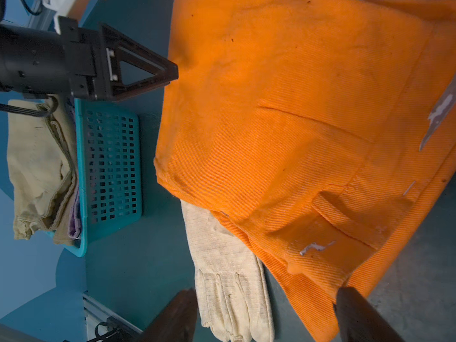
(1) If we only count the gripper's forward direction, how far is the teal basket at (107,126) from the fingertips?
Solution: approximately 11.7 in
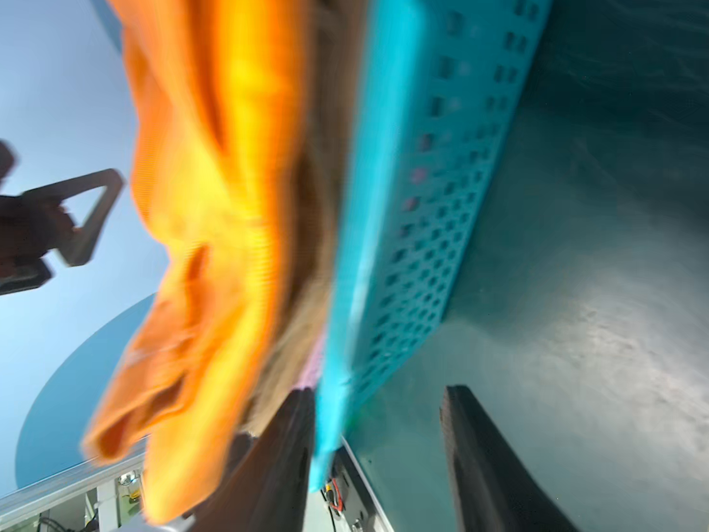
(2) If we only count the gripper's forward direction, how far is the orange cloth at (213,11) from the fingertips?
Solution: approximately 0.8 in
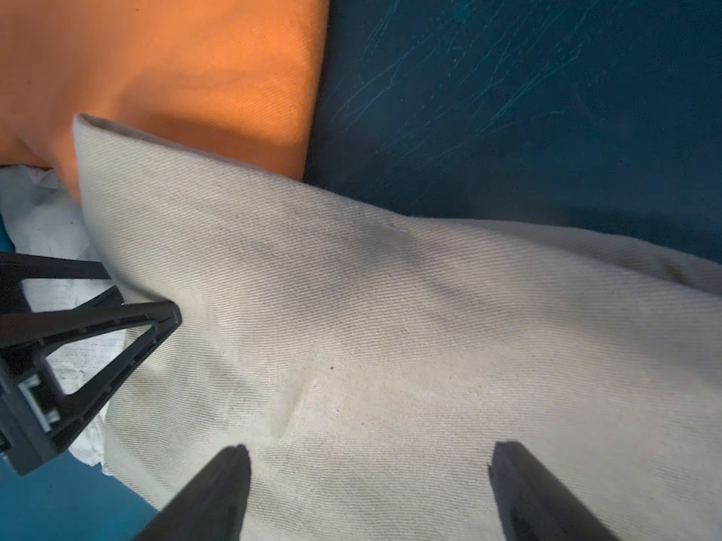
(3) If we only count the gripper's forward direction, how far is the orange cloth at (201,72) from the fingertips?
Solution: approximately 5.4 in
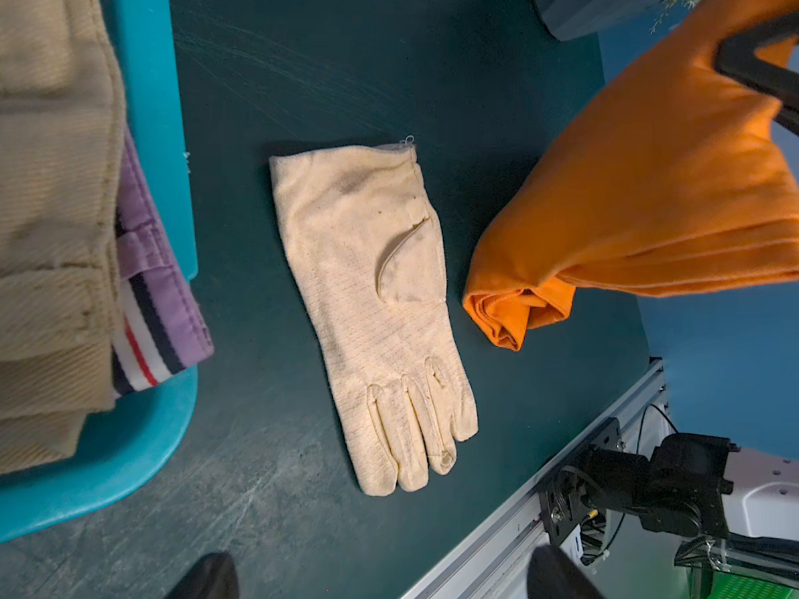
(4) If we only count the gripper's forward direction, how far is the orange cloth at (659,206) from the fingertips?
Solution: approximately 7.4 in
